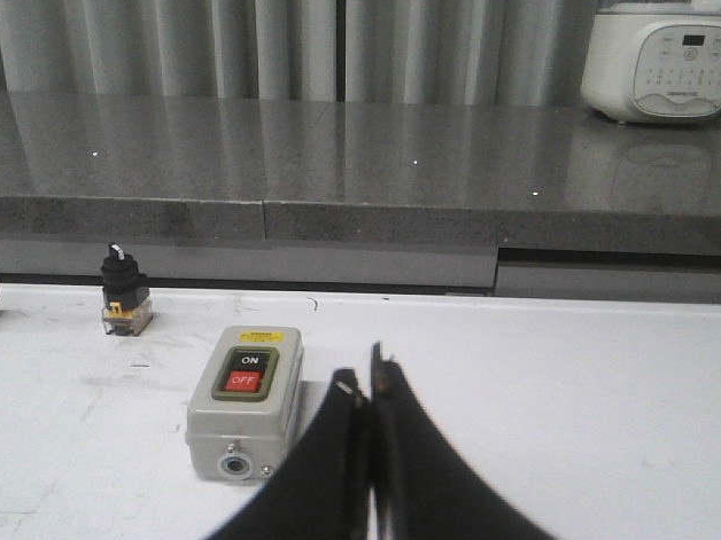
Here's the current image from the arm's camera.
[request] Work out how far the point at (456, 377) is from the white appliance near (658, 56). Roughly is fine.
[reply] Looks like 0.63 m.
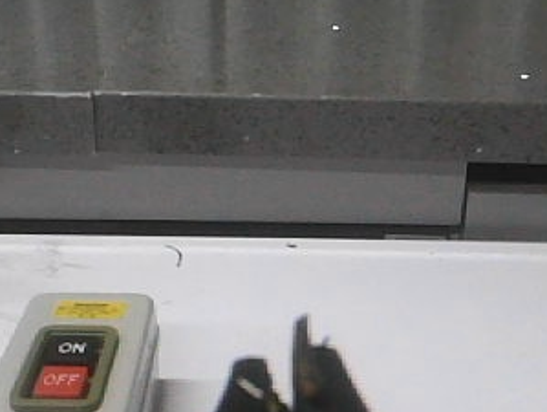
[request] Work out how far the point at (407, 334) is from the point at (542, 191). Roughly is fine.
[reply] Looks like 0.15 m.
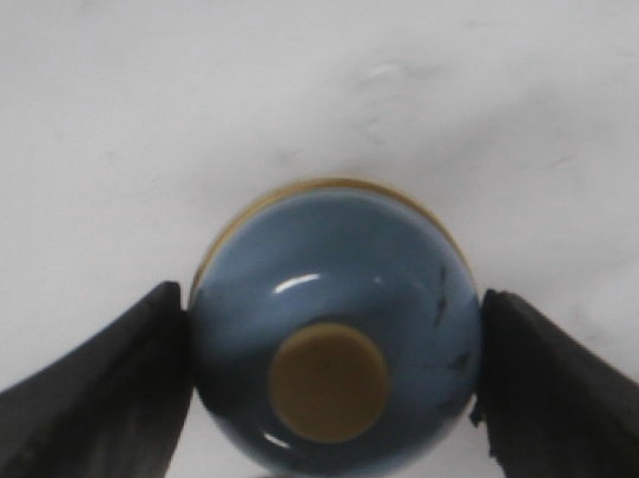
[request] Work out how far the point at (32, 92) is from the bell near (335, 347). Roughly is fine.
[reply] Looks like 0.15 m.
